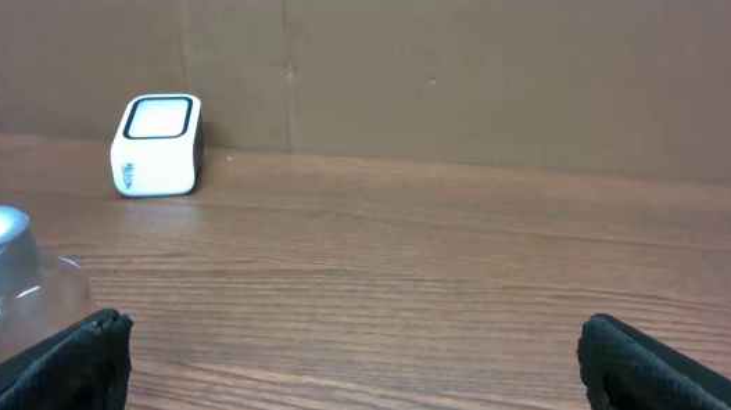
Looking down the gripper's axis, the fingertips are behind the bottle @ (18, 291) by 69 millimeters.
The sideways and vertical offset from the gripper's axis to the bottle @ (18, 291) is 139 millimeters to the left and 47 millimeters down.
